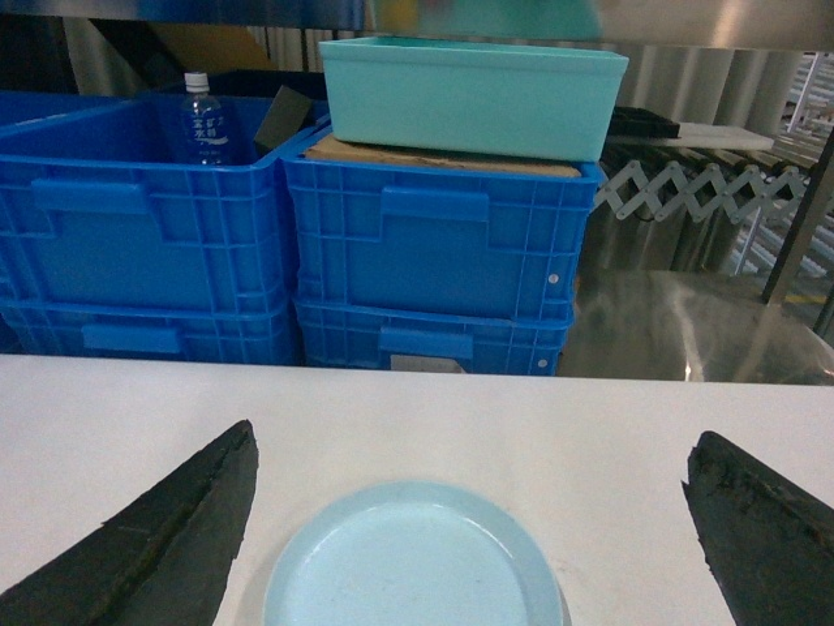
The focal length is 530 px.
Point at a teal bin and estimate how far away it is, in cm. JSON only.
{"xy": [469, 90], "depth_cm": 53.6}
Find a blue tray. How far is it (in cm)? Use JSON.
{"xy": [415, 562], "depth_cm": 36.6}
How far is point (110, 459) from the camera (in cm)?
44.3
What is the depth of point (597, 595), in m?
0.349
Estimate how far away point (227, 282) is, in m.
0.538
